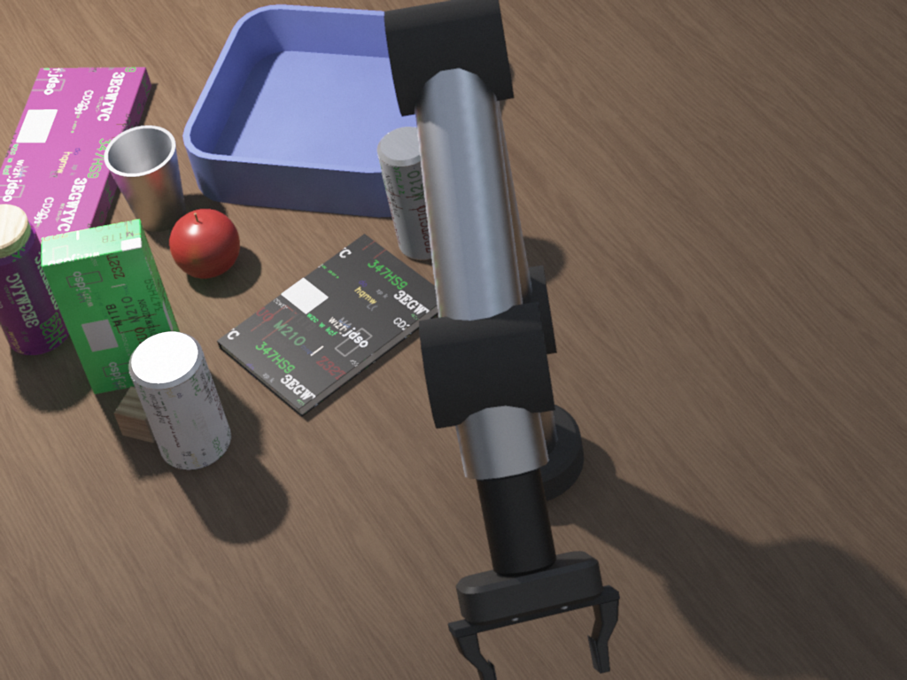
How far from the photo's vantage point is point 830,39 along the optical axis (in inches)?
88.83

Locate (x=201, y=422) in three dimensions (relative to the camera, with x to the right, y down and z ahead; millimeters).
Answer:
(-223, 73, 1954)

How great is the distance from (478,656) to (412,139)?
2.344ft

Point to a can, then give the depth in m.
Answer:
(180, 400), 1.923 m

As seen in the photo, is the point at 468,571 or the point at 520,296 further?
the point at 468,571

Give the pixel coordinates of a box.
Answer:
(107, 297)

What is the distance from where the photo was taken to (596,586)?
1.46 meters

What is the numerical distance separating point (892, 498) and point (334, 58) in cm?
81.4

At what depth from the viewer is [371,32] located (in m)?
2.31

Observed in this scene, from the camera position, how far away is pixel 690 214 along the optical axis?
212.0 centimetres

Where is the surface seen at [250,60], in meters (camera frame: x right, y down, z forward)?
(-0.216, -0.297, 2.344)

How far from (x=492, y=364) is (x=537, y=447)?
6.8 cm

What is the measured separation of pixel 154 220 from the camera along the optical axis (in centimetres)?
219.6

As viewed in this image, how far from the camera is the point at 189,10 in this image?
95.98 inches

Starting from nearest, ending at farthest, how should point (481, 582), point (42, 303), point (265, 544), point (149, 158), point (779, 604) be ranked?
point (481, 582)
point (779, 604)
point (265, 544)
point (42, 303)
point (149, 158)

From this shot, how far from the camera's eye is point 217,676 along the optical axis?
1.84m

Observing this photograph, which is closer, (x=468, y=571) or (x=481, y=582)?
(x=481, y=582)

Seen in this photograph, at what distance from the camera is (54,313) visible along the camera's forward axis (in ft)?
6.87

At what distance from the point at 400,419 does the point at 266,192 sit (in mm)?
323
